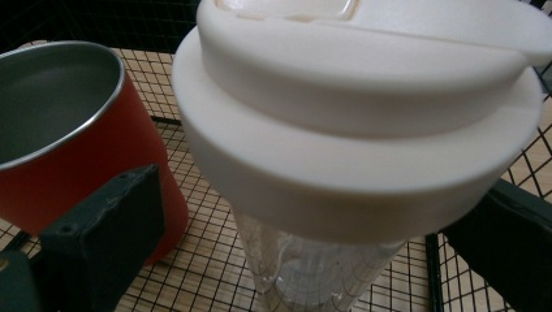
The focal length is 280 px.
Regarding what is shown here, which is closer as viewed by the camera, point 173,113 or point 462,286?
point 462,286

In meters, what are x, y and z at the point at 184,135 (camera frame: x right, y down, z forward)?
(-0.096, -0.021, 0.299)

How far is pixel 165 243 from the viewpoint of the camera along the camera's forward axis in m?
0.190

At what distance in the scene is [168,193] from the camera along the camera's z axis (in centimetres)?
17.3

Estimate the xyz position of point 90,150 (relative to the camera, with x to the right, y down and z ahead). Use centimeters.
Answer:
(-7.2, -0.2, 11.0)

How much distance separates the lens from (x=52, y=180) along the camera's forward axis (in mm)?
106

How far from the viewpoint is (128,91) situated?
0.409 feet

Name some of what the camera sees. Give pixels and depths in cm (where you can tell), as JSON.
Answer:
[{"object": "bottle", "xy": [352, 130]}, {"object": "red cup", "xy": [67, 182], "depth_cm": 11.0}]

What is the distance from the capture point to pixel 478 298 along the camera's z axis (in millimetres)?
191

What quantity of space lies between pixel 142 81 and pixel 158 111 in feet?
0.224

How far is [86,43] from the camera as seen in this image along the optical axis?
0.468 feet

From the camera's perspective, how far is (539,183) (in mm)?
245

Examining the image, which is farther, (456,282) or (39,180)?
(456,282)

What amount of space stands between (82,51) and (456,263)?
0.273 m

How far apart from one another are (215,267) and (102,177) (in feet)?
0.394

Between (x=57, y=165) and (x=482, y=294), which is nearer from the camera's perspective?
(x=57, y=165)

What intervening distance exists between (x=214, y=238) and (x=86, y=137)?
0.142 m

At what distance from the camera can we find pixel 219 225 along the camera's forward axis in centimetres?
23.2
